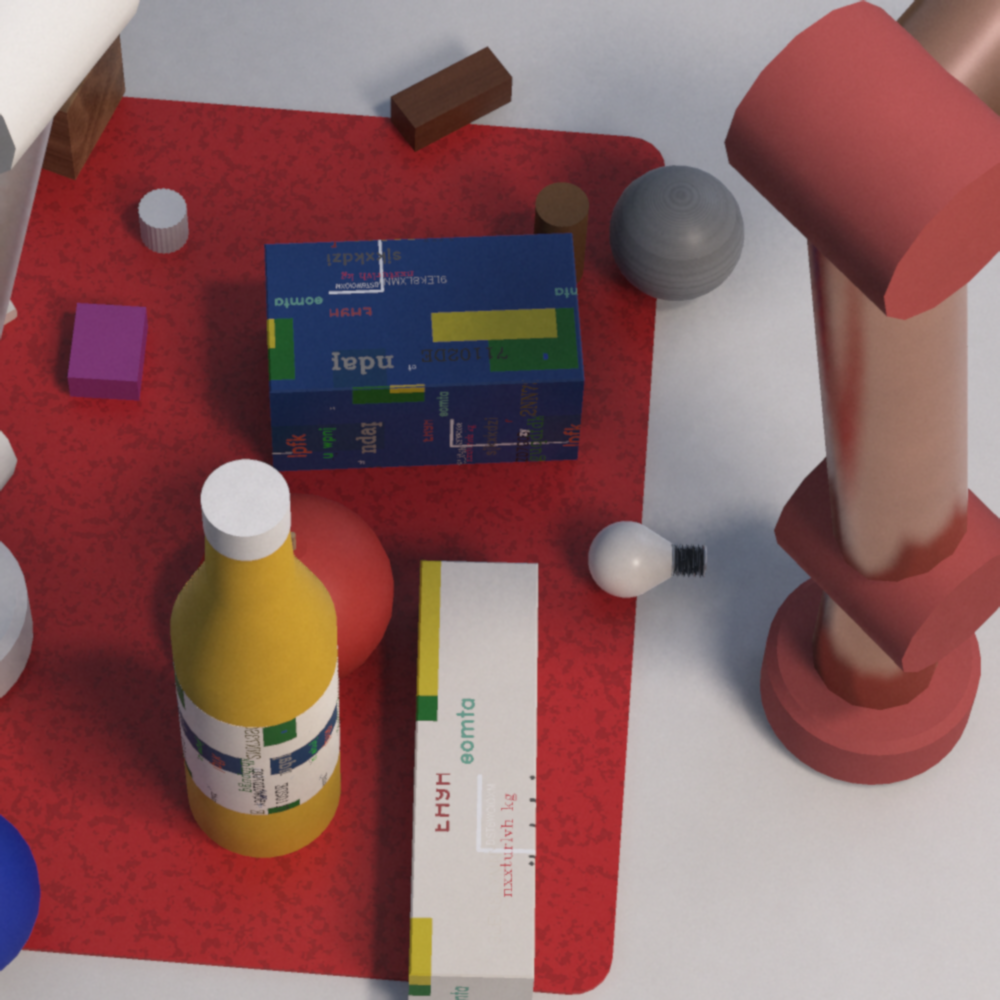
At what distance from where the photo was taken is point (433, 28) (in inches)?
65.38

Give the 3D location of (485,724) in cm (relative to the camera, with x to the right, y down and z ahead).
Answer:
(-0.6, 8.7, 144.8)

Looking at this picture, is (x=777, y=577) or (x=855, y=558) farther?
(x=777, y=577)

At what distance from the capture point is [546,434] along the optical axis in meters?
1.53

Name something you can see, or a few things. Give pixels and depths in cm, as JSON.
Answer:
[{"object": "block", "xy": [451, 99], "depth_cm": 161.7}, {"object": "bottle", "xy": [256, 673], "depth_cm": 133.1}]

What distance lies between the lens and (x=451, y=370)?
149.6cm

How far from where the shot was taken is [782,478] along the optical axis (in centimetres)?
155.3

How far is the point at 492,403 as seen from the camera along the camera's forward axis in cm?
150.7

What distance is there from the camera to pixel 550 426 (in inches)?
60.06

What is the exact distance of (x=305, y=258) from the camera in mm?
1520

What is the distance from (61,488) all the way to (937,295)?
20.55 inches

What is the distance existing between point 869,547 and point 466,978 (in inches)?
8.83

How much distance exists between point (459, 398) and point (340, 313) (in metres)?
0.06

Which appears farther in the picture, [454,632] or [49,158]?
[49,158]

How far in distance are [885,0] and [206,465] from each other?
382 mm

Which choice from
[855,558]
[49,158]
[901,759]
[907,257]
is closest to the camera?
[907,257]

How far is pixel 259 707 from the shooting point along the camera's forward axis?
134.6 cm

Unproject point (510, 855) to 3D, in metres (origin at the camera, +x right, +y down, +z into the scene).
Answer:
(0.004, 0.135, 1.422)
